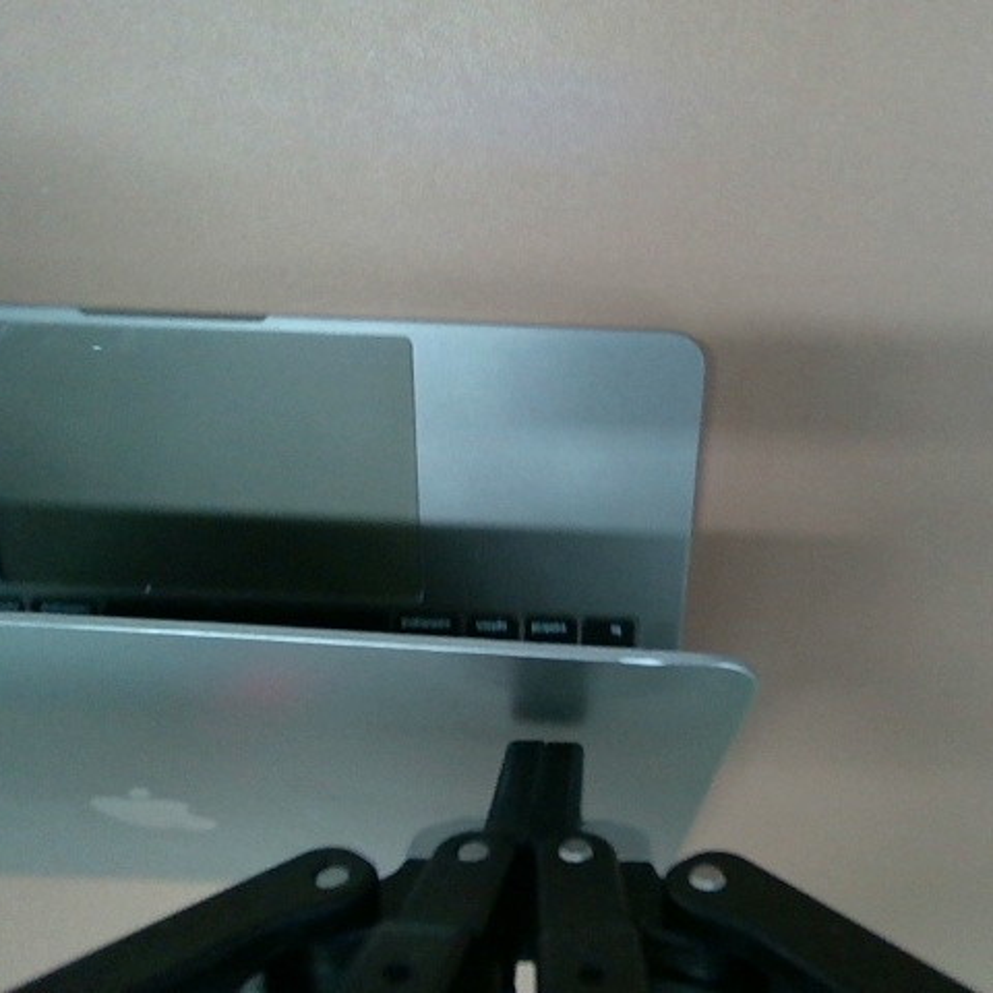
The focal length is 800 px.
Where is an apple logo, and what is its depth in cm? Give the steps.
Position in the image: (137, 807)
Opposite edges: (108, 797), (208, 830)
Size in the image = √((208 - 108)² + (830 - 797)²) = 105 px
Physical size ≈ 2.7 cm
Depth = focal length × physical size / size in the image = 800 × 2.7 / 105 = 20.6 cm
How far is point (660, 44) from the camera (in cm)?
20.9
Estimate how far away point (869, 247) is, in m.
0.227
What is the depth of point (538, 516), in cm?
24.7
